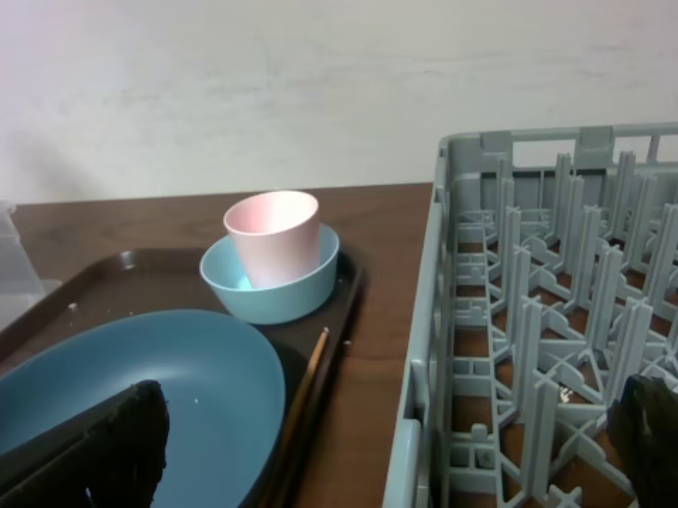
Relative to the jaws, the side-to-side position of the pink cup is 3 inches left.
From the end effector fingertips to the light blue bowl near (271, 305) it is 11 inches.
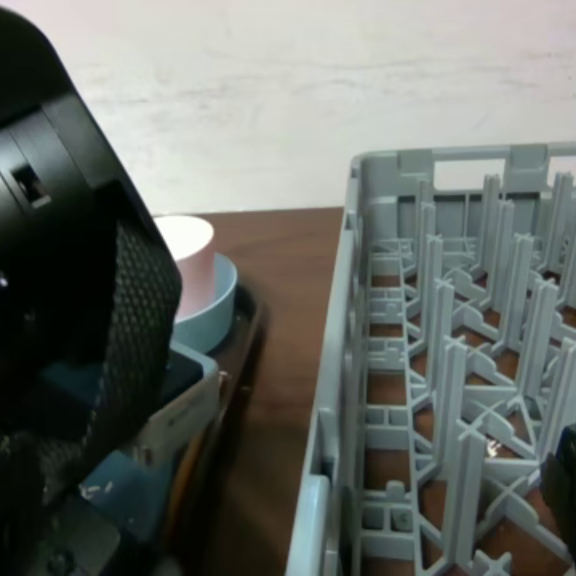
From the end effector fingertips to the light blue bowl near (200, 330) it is 11 inches.
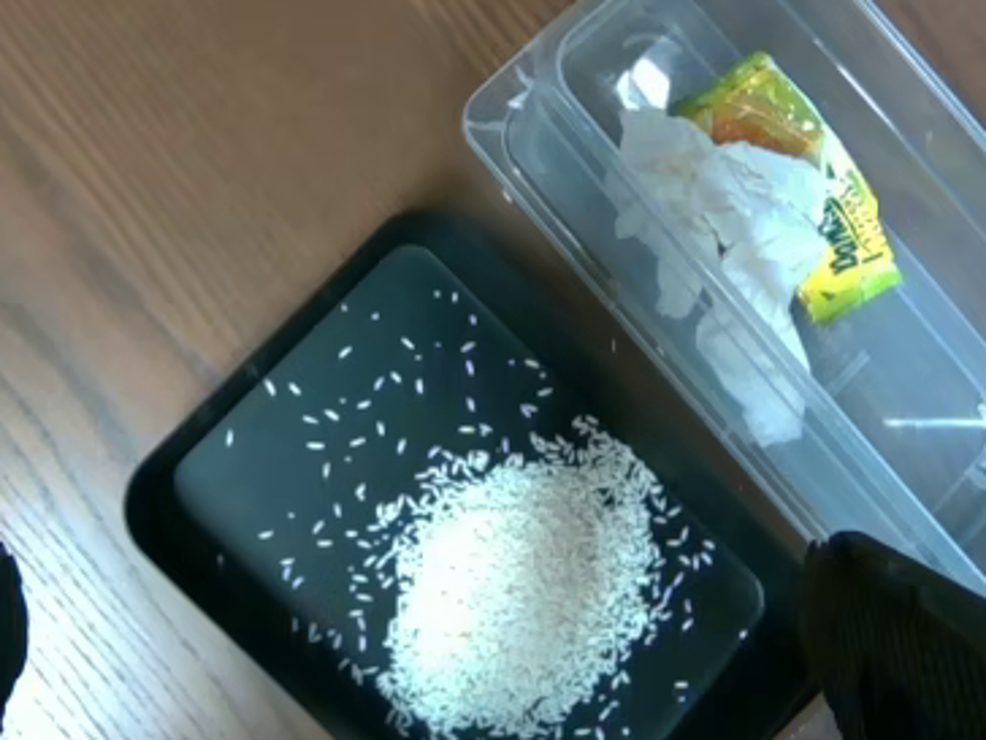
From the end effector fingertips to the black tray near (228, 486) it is 12 inches.
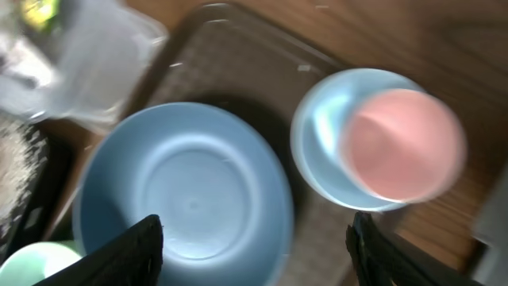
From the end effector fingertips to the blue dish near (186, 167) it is 8 inches.
